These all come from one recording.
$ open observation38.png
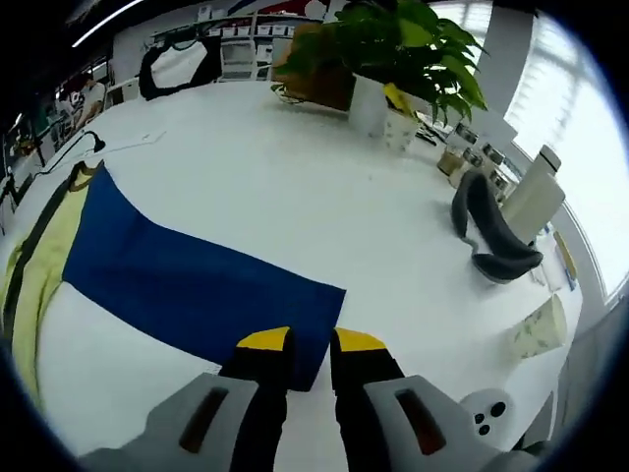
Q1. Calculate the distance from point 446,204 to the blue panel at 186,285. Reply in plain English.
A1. Just about 14.8 inches.

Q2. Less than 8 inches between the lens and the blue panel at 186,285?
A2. Yes

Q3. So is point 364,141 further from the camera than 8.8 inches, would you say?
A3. Yes

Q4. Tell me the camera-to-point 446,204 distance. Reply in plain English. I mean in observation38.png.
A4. Around 11.6 inches.

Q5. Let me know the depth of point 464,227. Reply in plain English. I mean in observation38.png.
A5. Close to 9.4 inches.

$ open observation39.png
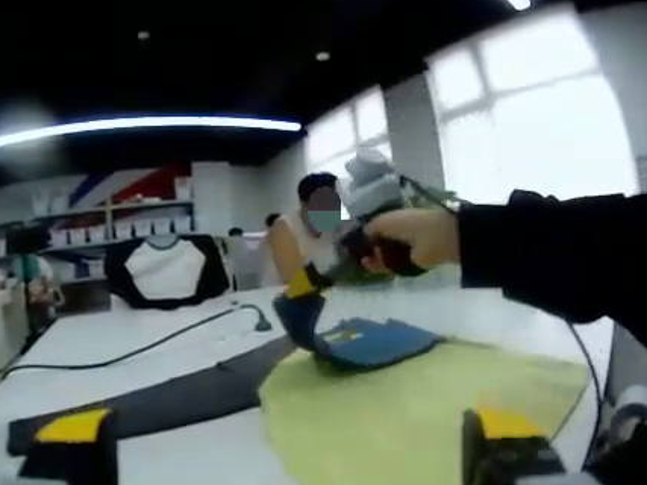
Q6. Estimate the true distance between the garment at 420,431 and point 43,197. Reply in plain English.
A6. roughly 226.6 inches

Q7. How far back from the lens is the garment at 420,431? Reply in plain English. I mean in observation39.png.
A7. Its depth is about 9.5 inches.

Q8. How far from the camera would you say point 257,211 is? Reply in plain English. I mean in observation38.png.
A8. Roughly 8.3 inches.

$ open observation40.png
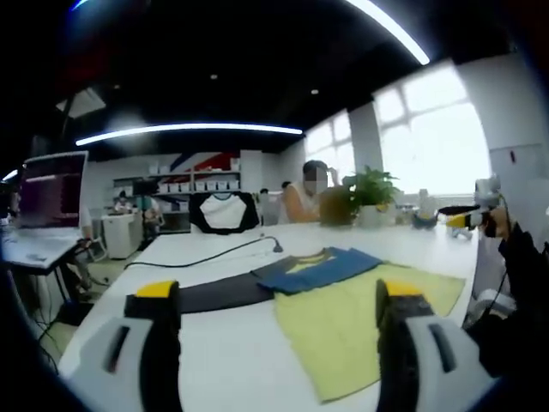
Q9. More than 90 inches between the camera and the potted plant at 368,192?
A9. No

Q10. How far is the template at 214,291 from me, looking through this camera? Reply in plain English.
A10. Approximately 13.1 inches.

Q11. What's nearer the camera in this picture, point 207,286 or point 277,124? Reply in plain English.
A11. Should be point 207,286.

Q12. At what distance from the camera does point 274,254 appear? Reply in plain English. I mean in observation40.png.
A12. Approximately 23.9 inches.

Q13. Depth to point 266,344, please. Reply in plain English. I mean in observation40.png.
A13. It's roughly 7.3 inches from the lens.

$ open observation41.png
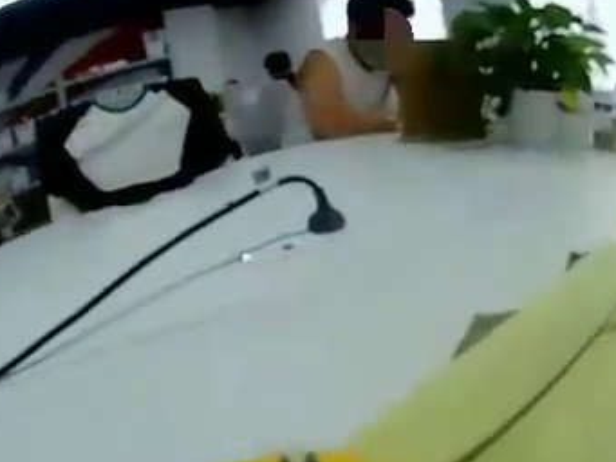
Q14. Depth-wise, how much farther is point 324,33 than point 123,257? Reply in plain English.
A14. About 137.5 inches further away.

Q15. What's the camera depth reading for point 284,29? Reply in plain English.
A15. Point 284,29 sits about 175.6 inches away.

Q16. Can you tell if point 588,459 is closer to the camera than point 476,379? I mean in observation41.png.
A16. Yes

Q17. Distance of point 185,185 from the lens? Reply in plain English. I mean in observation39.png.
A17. About 193.7 inches from the camera.

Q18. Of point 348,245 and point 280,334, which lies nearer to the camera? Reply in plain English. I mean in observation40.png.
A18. Going with point 280,334.

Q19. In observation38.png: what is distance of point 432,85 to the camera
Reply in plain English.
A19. Point 432,85 sits about 10.6 inches away.

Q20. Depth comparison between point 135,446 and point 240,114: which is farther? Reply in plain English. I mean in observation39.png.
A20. Point 240,114, it's more distant.

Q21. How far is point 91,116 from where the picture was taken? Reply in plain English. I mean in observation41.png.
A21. I'd say 31.6 inches.

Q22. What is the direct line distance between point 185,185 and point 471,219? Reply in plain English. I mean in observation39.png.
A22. It's about 210.3 inches.

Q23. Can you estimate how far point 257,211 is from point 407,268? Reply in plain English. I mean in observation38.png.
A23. Looks like 6.6 inches.

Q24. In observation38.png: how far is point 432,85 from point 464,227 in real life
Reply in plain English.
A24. It comes to 11.0 inches.

